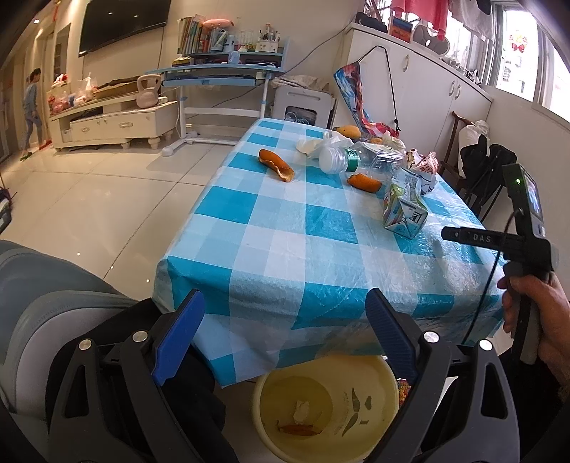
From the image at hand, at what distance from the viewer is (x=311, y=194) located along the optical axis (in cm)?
25.8

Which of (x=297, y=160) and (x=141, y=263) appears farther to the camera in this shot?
(x=141, y=263)

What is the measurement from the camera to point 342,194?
10.65 inches

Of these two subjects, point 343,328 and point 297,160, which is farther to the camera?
point 297,160

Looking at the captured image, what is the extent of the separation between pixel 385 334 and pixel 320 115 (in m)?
1.331

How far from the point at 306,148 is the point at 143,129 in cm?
135.3

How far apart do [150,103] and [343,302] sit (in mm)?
1564

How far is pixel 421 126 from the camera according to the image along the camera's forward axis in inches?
43.22

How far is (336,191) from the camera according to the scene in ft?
0.896

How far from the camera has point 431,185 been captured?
0.281 m

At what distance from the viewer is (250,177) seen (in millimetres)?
261

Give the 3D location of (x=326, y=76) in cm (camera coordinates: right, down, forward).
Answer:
(27.8, -101.2, 115.3)

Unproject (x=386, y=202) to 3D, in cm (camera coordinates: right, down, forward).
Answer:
(12.5, -3.5, 24.7)

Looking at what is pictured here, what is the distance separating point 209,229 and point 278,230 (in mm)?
60

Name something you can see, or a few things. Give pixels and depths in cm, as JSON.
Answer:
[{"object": "bench", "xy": [285, 250], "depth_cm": 17.9}, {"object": "yellow bin", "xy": [326, 402], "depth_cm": 37.4}]

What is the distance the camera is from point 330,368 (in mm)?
367

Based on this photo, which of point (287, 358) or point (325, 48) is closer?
point (287, 358)

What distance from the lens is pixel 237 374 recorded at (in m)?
0.201
